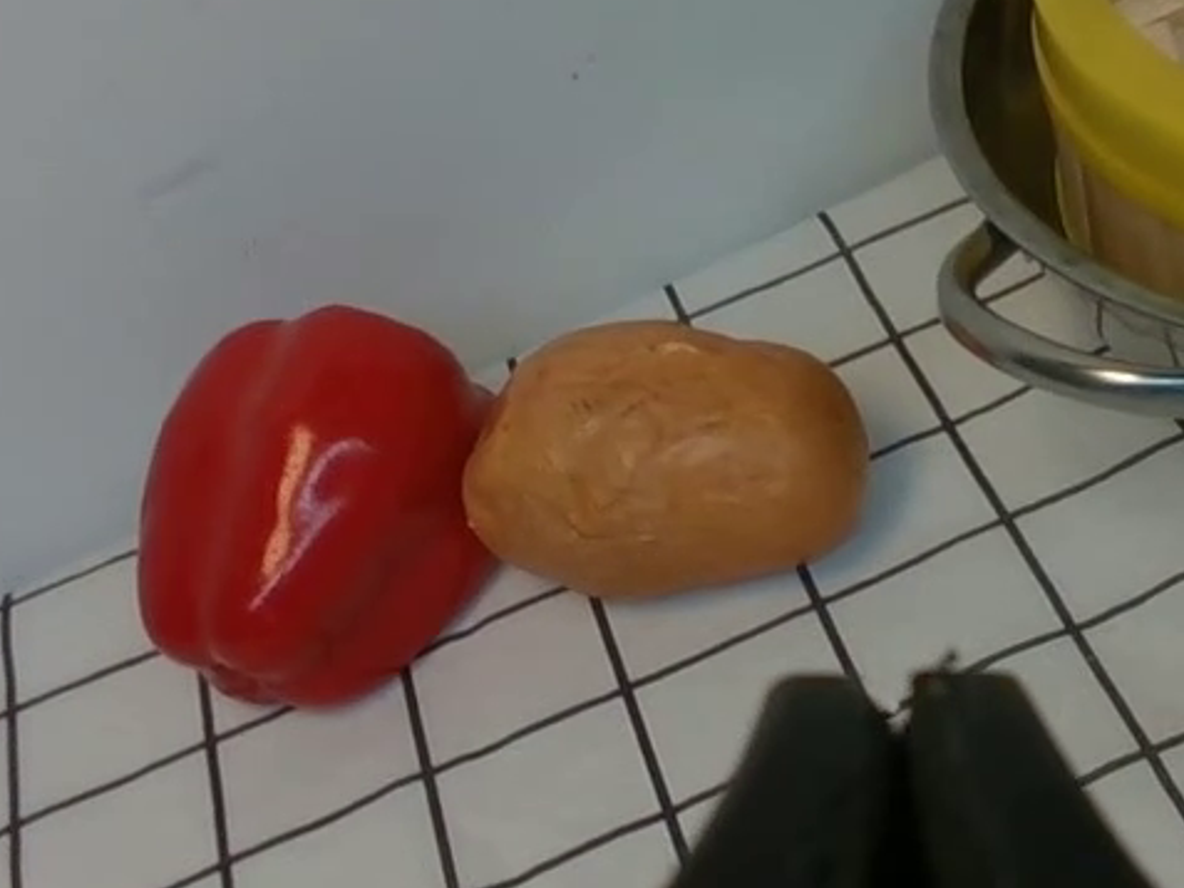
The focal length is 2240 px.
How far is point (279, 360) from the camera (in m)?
0.518
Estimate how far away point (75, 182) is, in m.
0.550
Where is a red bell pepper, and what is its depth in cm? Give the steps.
Pixel: (311, 551)
Edges: (315, 311), (315, 705)
Size in pixels = 705 - 311 = 394 px
Actual size ≈ 9.1 cm
Depth = focal length × actual size / size in pixels = 2240 × 9.1 / 394 = 51.7 cm
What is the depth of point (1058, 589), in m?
0.494
